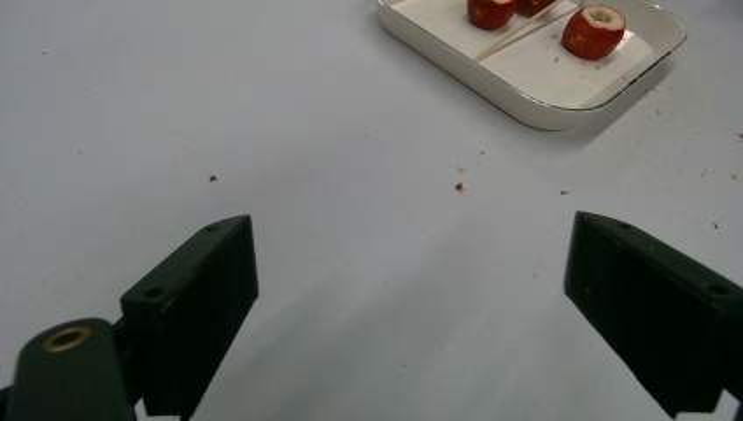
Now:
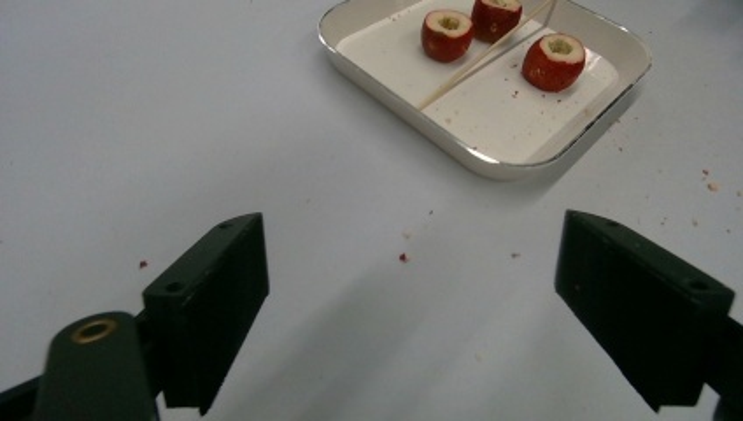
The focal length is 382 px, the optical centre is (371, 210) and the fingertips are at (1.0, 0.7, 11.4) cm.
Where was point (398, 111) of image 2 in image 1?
[448, 65]
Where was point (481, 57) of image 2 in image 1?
[522, 26]
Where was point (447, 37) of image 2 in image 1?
[494, 3]
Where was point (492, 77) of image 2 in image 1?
[533, 45]
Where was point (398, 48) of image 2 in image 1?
[444, 16]
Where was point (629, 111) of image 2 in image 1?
[665, 81]
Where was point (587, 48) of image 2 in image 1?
[626, 20]
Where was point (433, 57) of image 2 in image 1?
[478, 24]
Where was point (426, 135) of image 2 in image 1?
[475, 89]
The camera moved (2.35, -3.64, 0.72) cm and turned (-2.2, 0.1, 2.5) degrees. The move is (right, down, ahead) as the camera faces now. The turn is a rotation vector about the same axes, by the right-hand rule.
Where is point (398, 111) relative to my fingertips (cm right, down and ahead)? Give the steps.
Same point in image 1: (448, 65)
Lens distortion: small
Without the rotation = (448, 65) rotated by (2.2, -0.1, -2.5) degrees = (442, 45)
Shift in y = 45 - 111 = -66 px
Pixels from centre = 45 - 210 = -165 px
Depth = (focal length * move down - pixels from centre * move ahead) / shift = (382 * (-3.64) - (-165) * 0.72) / (-66) = (-1390.48 - (-118.8)) / (-66) = -1271.68 / (-66) = 19.3 cm
Right of the camera = (x - centre x) * depth / focal length = (398 - 371) * 19.3 / 382 = 1.4 cm
Down from the camera = (y - centre y) * depth / focal length = (111 - 210) * 19.3 / 382 = -5.0 cm
Offset = (right, down, depth) - fingertips = (1.4, -5.0, 19.3) - (1.0, 0.7, 11.4) = (0.4, -5.7, 7.9) cm
If I closed now, would that point be between the fingertips? no
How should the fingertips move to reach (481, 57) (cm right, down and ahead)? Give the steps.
Same point in image 1: (522, 26)
Lens distortion: small
Without the rotation = (522, 26) rotated by (2.2, -0.1, -2.5) degrees = (516, 1)
Shift in y = 1 - 57 = -56 px
Pixels from centre = 1 - 210 = -209 px
Depth = (focal length * move down - pixels from centre * move ahead) / shift = (382 * (-3.64) - (-209) * 0.72) / (-56) = (-1390.48 - (-150.48)) / (-56) = -1240 / (-56) = 22.1 cm
Right of the camera: about 6.4 cm
Down from the camera: about -9.0 cm
Offset = (right, down, depth) - fingertips = (6.4, -9.0, 22.1) - (1.0, 0.7, 11.4) = (5.4, -9.7, 10.7) cm
If I closed now, would that point be between the fingertips? no
